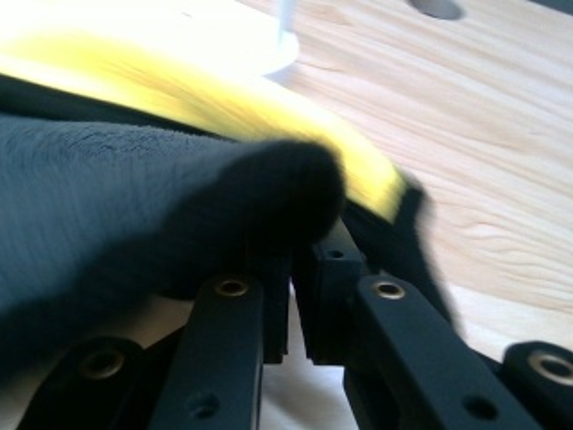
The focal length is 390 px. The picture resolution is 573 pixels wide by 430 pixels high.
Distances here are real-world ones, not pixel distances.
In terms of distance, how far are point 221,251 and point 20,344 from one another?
56 mm

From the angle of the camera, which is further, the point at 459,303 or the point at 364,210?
the point at 459,303

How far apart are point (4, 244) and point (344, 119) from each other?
0.565 feet

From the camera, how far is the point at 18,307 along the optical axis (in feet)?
0.299

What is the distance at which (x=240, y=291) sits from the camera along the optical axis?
74mm

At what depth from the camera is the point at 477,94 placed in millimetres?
260

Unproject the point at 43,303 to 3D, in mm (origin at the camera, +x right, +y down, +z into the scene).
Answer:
(-60, 22, 92)

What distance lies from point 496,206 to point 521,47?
7.36 inches

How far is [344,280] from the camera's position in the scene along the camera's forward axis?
0.078m

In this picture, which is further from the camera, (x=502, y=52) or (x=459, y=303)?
(x=502, y=52)

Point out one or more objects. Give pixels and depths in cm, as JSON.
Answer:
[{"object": "cloth", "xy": [58, 205], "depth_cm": 10.3}]

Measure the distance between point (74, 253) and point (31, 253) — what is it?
0.040ft

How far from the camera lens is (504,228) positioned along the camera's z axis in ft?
0.626

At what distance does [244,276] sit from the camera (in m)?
0.077

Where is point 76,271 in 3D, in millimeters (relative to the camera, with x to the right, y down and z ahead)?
(-53, 14, 93)

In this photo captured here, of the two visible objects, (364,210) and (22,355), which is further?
(364,210)

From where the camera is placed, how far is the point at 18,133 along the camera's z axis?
12.1 centimetres

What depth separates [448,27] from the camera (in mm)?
313
